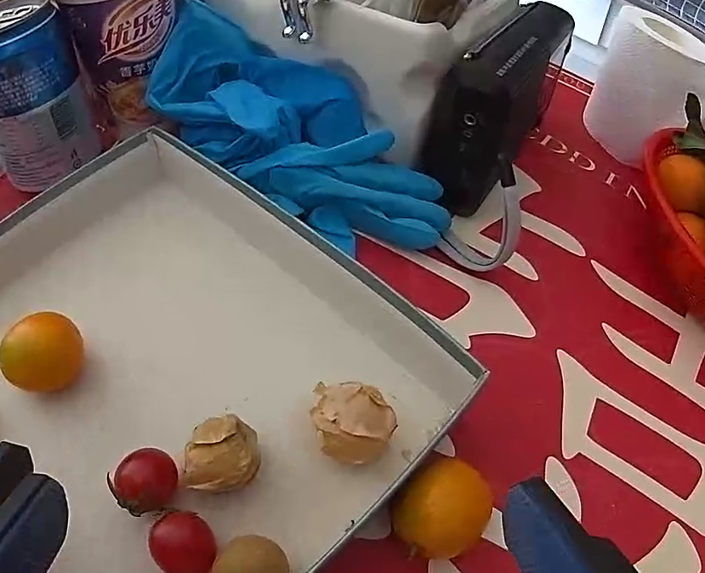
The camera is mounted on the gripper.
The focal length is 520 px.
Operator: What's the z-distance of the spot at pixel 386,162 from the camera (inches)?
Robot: 11 inches.
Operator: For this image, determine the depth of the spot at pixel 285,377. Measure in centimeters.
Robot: The depth is 21 centimeters.
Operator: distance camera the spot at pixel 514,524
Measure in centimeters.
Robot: The camera is 10 centimeters from the spot at pixel 514,524.
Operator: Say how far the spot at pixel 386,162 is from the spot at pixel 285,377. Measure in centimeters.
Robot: Around 13 centimeters.
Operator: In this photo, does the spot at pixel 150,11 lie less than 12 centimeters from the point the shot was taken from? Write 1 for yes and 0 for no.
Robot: 0
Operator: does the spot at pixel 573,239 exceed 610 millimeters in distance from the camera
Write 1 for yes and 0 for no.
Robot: 0
